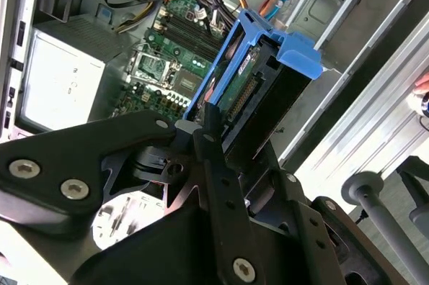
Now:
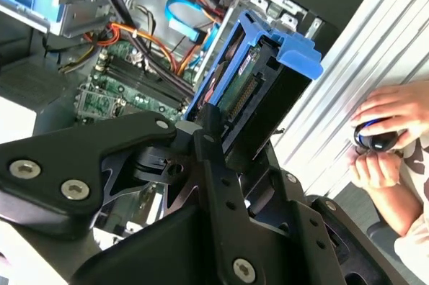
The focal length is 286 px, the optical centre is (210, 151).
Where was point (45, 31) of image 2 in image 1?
out of view
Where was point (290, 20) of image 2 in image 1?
out of view
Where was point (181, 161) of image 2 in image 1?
moved
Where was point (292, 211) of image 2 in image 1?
on the gripper
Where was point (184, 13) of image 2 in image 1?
out of view
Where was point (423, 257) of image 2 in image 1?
out of view
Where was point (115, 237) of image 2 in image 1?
hidden
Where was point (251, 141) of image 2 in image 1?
moved
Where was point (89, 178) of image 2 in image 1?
on the gripper
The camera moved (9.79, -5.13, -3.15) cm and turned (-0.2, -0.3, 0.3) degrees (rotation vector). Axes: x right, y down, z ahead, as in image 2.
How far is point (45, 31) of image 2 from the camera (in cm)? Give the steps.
In image 1: out of view, so can't triangulate
Depth by eye ≈ 28.9 cm
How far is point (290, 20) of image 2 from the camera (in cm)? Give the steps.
In image 1: out of view, so can't triangulate
Depth by eye ≈ 28.1 cm
